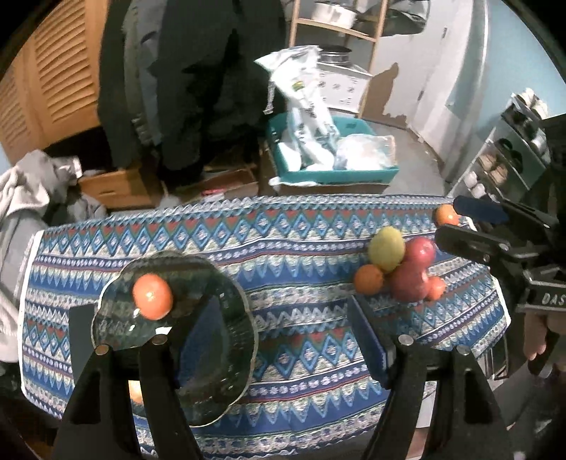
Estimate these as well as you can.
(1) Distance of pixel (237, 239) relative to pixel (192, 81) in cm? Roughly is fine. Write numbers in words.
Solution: Thirty-four centimetres
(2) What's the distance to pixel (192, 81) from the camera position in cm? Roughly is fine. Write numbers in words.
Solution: Thirty-three centimetres
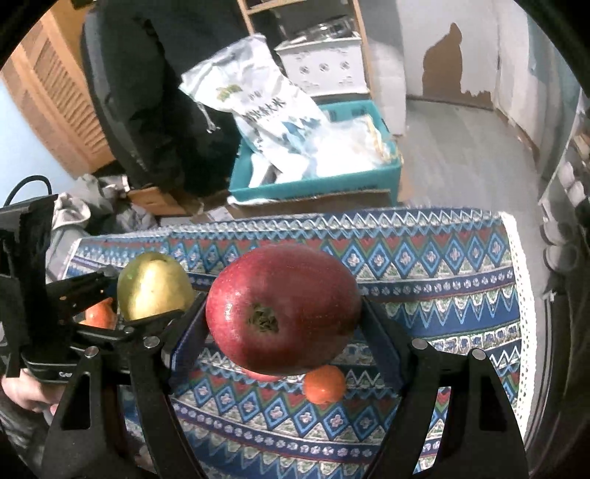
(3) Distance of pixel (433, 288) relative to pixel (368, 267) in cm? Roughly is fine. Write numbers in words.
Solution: Nine centimetres
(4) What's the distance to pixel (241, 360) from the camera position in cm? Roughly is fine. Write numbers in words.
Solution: Eight centimetres
